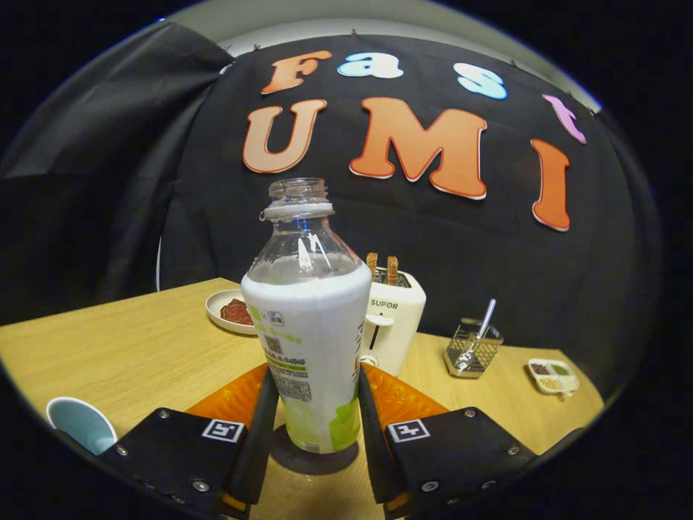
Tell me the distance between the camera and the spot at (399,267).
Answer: Roughly 54.7 centimeters
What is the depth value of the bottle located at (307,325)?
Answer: Roughly 8.3 centimeters
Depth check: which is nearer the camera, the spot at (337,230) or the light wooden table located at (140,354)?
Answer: The light wooden table located at (140,354)
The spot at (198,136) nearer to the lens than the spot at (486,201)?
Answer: No
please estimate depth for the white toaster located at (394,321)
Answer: Roughly 27.6 centimeters
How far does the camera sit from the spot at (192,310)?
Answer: Roughly 40.9 centimeters
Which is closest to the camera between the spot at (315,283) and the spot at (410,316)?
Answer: The spot at (315,283)
